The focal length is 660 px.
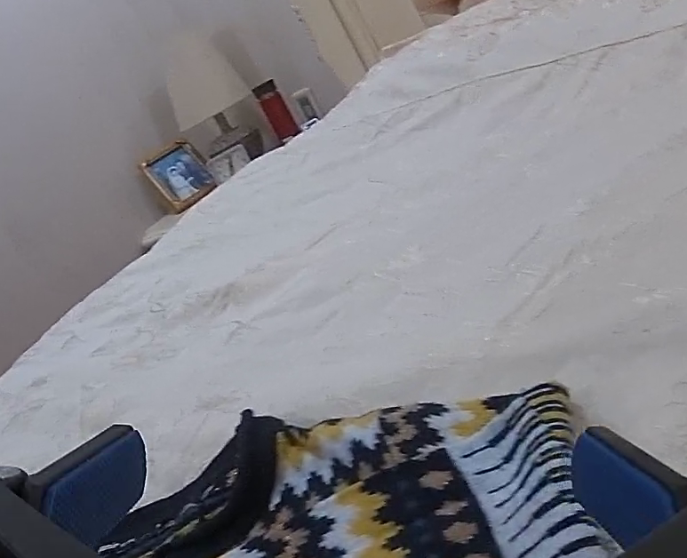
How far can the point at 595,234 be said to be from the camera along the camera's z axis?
361 millimetres

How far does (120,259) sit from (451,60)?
3.027 ft

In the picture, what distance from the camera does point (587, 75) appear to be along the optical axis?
602 mm

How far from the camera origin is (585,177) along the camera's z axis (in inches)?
16.99

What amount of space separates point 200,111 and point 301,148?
641mm

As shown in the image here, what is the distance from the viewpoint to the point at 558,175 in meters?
0.45

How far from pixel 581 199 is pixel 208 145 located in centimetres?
122.8

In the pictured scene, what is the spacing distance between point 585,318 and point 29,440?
0.43m

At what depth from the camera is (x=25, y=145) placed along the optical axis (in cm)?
129.7

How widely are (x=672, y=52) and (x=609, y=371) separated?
429mm

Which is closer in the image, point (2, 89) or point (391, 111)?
point (391, 111)

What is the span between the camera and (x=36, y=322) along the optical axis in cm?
127.3

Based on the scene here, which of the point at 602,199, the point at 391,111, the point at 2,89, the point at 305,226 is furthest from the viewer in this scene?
the point at 2,89

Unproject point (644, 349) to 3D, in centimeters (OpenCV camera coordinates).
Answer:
(12.5, 2.9, 25.5)

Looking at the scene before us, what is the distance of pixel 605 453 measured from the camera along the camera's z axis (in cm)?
11.1

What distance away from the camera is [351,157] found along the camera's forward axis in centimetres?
74.0

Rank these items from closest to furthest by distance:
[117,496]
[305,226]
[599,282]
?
[117,496], [599,282], [305,226]

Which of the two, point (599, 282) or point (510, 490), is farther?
point (599, 282)

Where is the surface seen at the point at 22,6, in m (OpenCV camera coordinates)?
(-0.747, -0.631, 1.317)

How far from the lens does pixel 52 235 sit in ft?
4.34

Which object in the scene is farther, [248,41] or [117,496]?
[248,41]

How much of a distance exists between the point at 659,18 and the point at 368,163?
1.151 feet

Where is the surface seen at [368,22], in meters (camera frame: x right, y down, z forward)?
(0.046, -0.495, 1.215)
